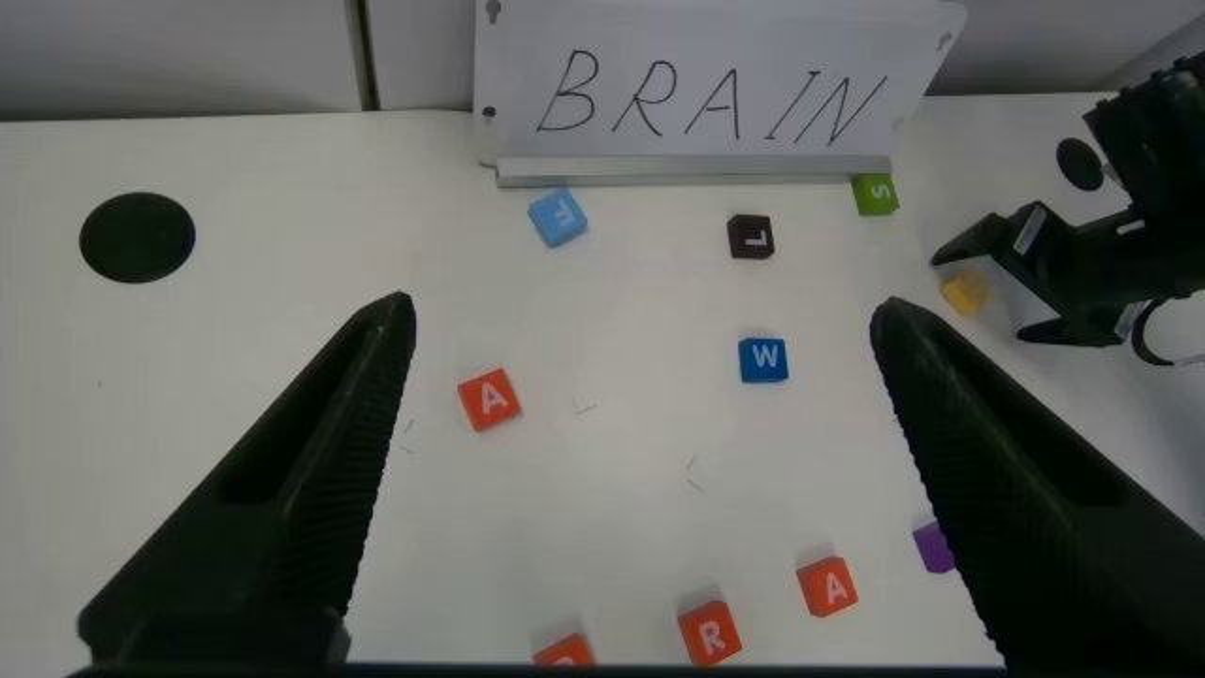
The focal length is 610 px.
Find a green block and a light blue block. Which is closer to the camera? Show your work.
Green block: at (876, 198), depth ~ 49.3 cm
Light blue block: at (558, 217), depth ~ 41.6 cm
Depths: 41.6 < 49.3
Closer to the camera: light blue block
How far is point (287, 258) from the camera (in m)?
0.379
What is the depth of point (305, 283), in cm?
37.8
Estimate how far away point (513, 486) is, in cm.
37.6
